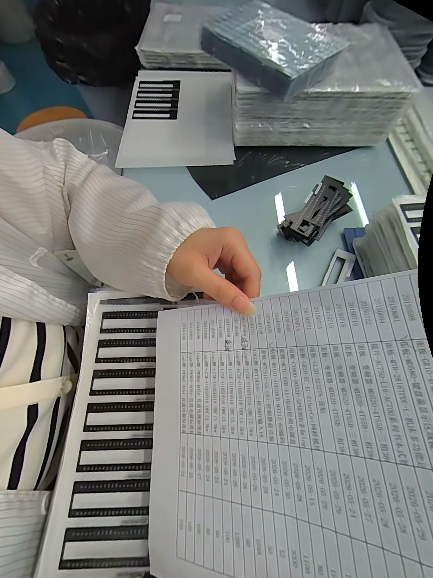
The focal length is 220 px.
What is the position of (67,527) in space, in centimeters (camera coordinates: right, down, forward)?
(-12.9, 20.7, 18.9)

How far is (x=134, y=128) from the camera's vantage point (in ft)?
1.38

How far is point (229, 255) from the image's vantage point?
19.3cm

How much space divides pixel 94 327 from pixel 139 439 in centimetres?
12.9

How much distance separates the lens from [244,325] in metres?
0.19

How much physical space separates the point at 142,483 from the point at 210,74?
0.69 metres

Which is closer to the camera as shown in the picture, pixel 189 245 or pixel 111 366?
pixel 189 245

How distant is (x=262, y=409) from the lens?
170mm

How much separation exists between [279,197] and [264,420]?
1.620 feet

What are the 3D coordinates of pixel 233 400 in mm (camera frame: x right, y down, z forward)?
(14, 93, 181)

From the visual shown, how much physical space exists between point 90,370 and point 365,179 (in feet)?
1.89

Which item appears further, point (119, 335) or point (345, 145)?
point (345, 145)

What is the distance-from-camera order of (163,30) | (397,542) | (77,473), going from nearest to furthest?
(397,542), (77,473), (163,30)

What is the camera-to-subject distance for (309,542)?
0.14 metres

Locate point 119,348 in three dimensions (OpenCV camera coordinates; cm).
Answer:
(-11.0, 6.7, 24.6)

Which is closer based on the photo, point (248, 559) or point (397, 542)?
point (397, 542)

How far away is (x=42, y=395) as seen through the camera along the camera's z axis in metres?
0.23

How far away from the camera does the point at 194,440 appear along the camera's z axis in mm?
185

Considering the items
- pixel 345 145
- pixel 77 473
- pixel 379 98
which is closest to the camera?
pixel 77 473

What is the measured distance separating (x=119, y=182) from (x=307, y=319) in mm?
271

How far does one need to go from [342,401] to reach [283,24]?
1.580 ft

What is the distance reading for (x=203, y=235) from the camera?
0.654 ft

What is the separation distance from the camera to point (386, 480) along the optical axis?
125mm
